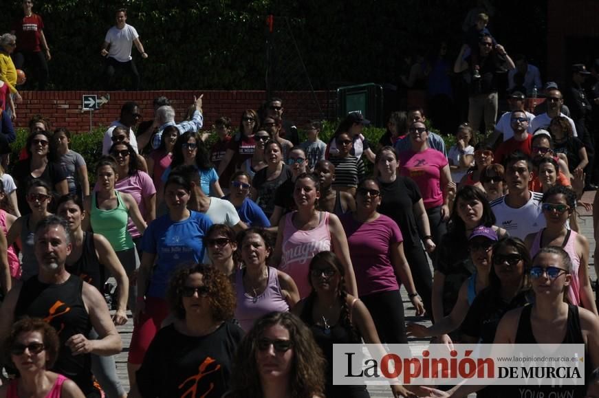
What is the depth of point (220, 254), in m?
12.802
